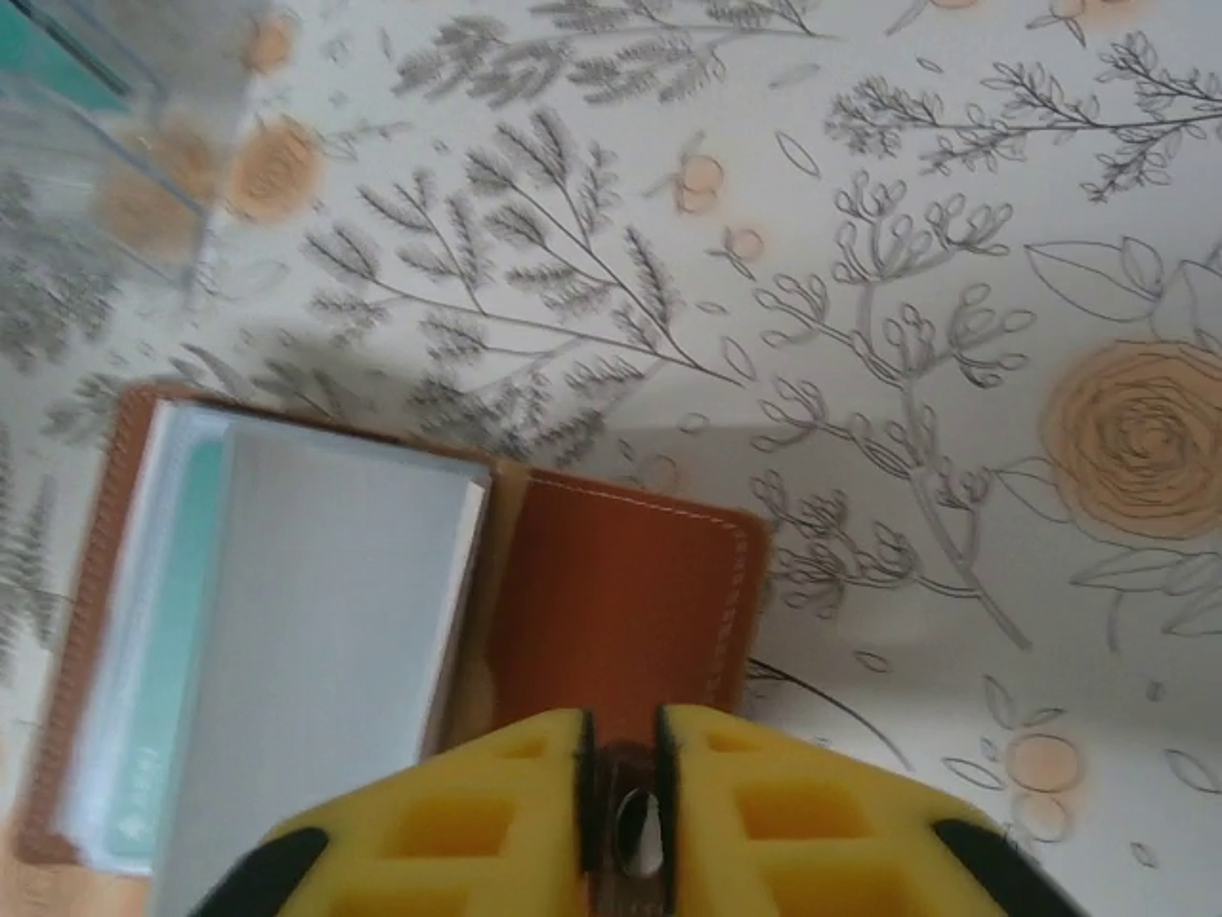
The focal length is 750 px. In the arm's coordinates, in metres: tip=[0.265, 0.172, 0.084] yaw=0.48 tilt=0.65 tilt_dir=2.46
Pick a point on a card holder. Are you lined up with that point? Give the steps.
Card holder: pixel (631, 595)
Spot straight below the gripper: (702, 680)
Offset right in the image ~ -0.013 m
Offset up in the image ~ 0.016 m
Image right, in the arm's axes = (cos(yaw), sin(yaw)) = (cos(0.48), sin(0.48)) = (0.887, 0.462)
Image up, in the arm's axes = (-sin(yaw), cos(yaw)) = (-0.462, 0.887)
Move = offset right * image right + offset up * image up = -0.013 * (0.887, 0.462) + 0.016 * (-0.462, 0.887) = (-0.019, 0.008) m
New position = tip + move = (0.265, 0.172) + (-0.019, 0.008) = (0.246, 0.180) m
Distance to move = sqrt((-0.019)**2 + 0.008**2) = 0.021 m
Lined up (within 0.02 m)? 0.021 >= 0.02, so no
